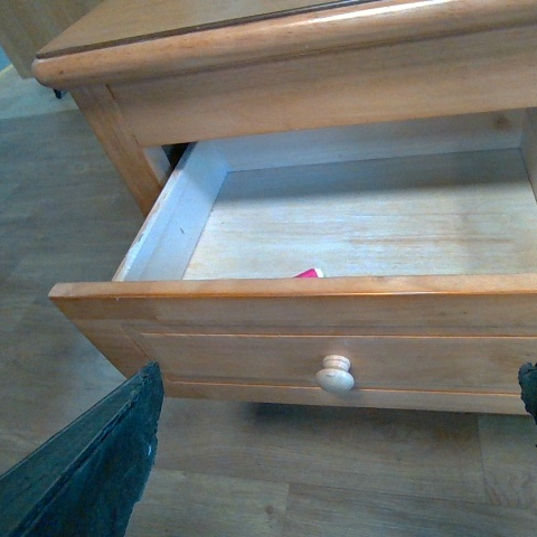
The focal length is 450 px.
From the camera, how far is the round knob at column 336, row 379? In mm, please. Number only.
285

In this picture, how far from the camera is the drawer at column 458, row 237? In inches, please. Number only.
15.7

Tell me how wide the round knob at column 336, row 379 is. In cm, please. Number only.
2.2

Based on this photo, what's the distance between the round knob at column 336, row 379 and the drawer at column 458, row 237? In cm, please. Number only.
19.2

